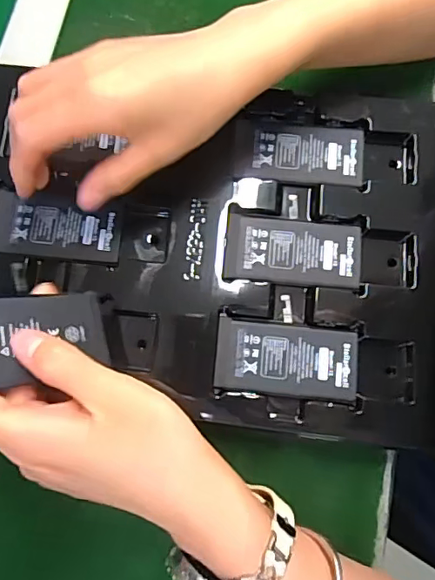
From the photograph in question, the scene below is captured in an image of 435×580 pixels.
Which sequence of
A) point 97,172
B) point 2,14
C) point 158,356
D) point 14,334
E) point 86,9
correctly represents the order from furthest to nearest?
1. point 2,14
2. point 86,9
3. point 158,356
4. point 97,172
5. point 14,334

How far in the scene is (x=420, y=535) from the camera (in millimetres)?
386

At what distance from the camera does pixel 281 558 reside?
24.8 centimetres

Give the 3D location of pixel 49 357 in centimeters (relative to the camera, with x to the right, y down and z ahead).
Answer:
(-7.9, 3.1, 23.3)

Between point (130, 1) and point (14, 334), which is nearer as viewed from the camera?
point (14, 334)

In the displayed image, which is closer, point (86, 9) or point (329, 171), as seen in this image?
point (329, 171)

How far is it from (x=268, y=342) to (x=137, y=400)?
112 millimetres

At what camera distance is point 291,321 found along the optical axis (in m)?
0.327

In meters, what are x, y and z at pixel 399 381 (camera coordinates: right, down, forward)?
(0.112, 0.056, 0.327)

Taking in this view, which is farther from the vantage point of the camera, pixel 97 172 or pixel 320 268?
pixel 320 268

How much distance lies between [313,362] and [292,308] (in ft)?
0.117

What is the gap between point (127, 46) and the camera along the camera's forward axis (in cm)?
26.3

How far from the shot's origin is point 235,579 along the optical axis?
0.242 metres

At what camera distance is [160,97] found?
0.251 meters

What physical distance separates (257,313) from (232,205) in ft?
0.245

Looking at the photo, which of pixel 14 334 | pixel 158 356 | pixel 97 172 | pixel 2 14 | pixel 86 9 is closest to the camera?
pixel 14 334

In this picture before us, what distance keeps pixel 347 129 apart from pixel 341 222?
68 millimetres

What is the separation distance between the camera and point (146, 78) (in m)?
0.248

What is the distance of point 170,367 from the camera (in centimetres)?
31.9

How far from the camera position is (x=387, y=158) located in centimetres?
35.5

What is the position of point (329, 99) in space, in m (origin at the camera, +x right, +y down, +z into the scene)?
(0.078, -0.134, 0.353)

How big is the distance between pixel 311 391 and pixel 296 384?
1.0 cm

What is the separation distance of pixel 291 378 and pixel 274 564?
0.106 meters
